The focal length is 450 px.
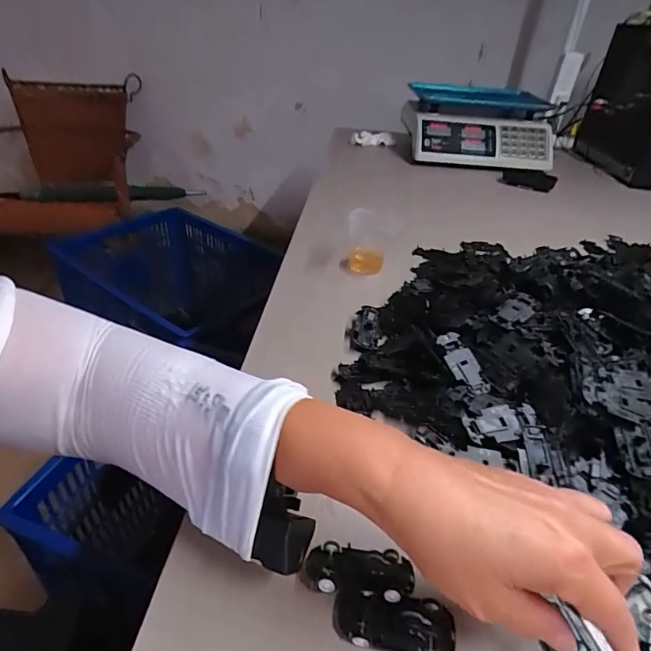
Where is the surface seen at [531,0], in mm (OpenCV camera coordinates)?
(616, -975, 1359)

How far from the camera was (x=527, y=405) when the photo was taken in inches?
14.86

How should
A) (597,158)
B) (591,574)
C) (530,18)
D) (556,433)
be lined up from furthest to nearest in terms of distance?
(530,18) > (597,158) > (556,433) > (591,574)

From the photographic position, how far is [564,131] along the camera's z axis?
1.240m

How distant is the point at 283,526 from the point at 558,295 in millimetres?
373

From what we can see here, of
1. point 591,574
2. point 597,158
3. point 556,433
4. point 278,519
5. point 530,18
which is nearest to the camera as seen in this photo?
point 591,574

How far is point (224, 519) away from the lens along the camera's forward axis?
0.260m

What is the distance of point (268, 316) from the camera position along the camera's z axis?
4.991 ft

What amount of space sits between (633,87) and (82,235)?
167.4cm

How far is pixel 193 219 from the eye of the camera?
1.584 metres

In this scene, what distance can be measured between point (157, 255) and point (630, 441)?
157.4cm

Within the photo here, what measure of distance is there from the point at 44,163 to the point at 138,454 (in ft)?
5.953

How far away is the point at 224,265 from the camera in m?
1.594

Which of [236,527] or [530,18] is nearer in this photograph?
[236,527]

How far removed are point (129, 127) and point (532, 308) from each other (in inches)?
73.63

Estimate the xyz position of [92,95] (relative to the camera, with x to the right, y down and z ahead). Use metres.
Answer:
(-0.908, -0.896, 1.763)

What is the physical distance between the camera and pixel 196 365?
28.7 centimetres

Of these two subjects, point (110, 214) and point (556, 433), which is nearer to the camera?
point (556, 433)

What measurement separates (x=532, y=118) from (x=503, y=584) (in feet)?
3.874

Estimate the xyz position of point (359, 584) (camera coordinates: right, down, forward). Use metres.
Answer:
(0.020, 0.155, 0.271)

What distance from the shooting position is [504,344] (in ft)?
1.416

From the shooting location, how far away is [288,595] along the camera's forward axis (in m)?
0.274

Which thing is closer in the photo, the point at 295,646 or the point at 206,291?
the point at 295,646
